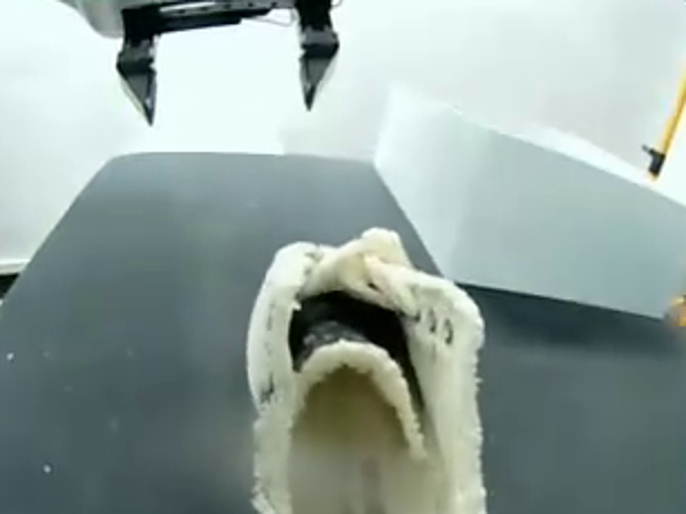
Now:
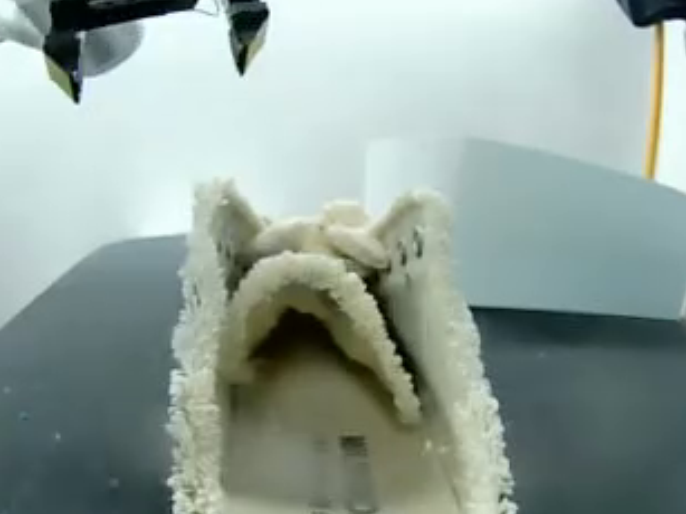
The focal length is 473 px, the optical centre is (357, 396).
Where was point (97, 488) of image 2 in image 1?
[155, 478]
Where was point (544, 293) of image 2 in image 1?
[540, 281]
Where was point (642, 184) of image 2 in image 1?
[655, 196]
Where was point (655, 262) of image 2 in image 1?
[651, 266]
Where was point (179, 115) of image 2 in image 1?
hidden
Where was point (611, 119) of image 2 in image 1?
[639, 75]
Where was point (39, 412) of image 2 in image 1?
[83, 388]
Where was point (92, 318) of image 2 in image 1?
[115, 267]
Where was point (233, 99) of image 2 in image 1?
out of view
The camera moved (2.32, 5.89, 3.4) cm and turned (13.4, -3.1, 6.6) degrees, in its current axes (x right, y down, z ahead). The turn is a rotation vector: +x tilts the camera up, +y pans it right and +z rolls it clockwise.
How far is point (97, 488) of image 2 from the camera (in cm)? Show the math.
Same point in image 1: (155, 478)
Lens distortion: too large to triangulate
Depth ≈ 15.7 cm
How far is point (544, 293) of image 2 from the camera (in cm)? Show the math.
Same point in image 1: (540, 281)
Lens distortion: too large to triangulate
Depth ≈ 38.8 cm
